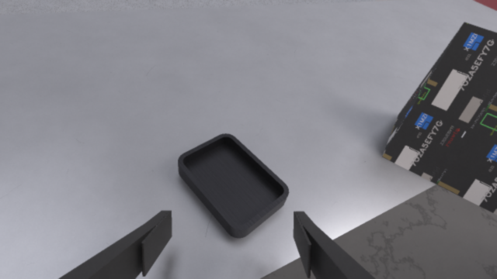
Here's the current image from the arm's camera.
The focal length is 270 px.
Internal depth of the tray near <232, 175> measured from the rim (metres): 0.008
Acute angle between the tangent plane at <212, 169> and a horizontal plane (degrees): 0
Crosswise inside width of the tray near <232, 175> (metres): 0.043
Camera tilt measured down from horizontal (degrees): 46
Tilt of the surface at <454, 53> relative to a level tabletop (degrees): 53
